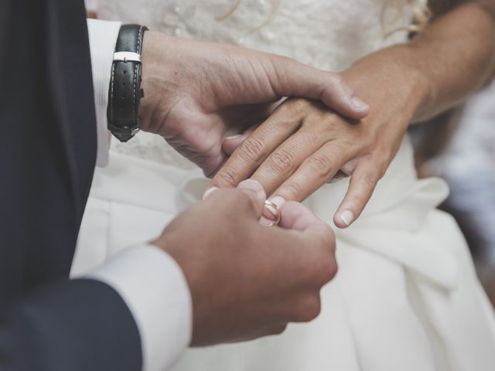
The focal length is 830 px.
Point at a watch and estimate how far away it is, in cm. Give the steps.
Position in the image: (125, 83)
Edges: (121, 141), (130, 25)
Span in pixels = √((130 − 121)² + (141 − 25)²) = 116 px
Actual span ≈ 7.0 cm
Depth = focal length × actual span ÷ span in pixels = 830 × 7.0 ÷ 116 = 50.1 cm
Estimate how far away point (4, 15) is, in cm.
38.3
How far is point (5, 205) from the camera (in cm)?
38.8
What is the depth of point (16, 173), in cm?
39.3
